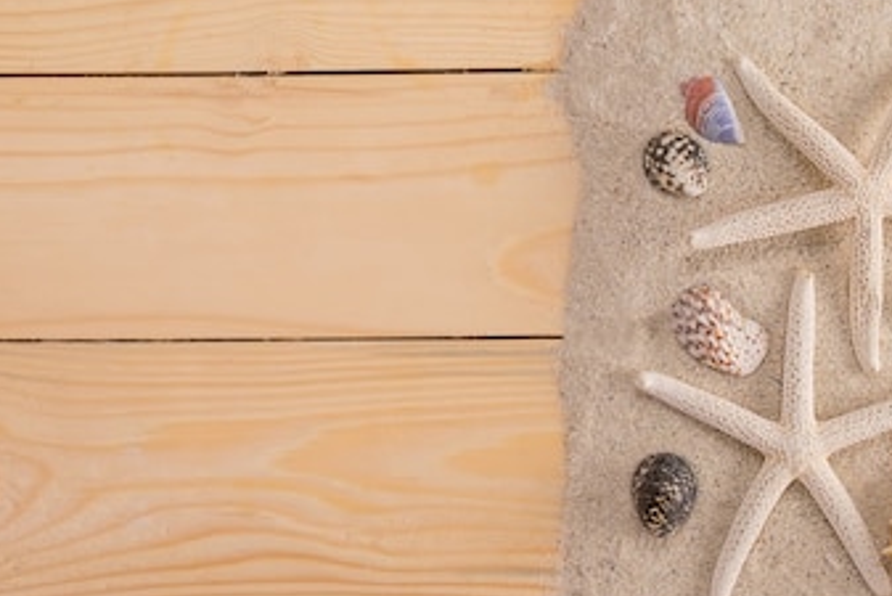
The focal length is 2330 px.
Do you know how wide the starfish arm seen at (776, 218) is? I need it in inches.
0.4 in

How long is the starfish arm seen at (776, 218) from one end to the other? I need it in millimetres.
48 mm

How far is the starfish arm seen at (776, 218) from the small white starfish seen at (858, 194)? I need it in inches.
1.0 in

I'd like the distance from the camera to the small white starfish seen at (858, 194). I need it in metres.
0.674 m

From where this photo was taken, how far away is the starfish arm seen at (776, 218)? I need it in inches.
26.7 in

